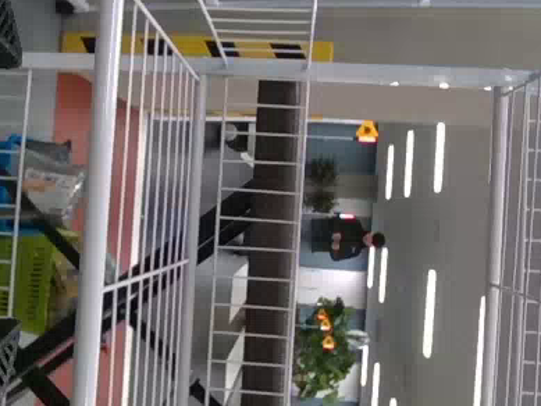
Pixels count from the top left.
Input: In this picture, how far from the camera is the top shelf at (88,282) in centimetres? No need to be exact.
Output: About 26 cm.
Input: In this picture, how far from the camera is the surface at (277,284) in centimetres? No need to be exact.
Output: About 53 cm.
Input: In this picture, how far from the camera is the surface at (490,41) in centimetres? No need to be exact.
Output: About 148 cm.
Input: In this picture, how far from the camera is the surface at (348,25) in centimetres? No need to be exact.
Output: About 151 cm.
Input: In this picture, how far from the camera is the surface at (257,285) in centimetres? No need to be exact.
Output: About 53 cm.
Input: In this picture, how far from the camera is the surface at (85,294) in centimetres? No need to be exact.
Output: About 26 cm.
